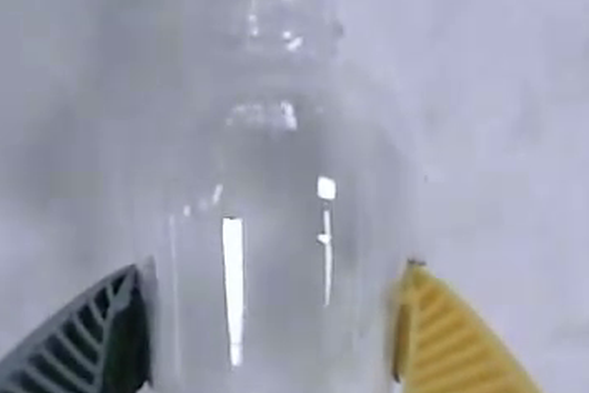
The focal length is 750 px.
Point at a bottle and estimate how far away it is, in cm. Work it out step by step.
Location: (287, 205)
Edges: (155, 254), (403, 260)
Size in pixels = sqrt((403 - 155)^2 + (260 - 254)^2) = 248 px
Real size ≈ 4.4 cm
Depth = focal length * real size / size in pixels = 750 * 4.4 / 248 = 13.3 cm
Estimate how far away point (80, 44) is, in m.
0.126
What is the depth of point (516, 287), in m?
0.139
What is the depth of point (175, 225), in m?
0.132
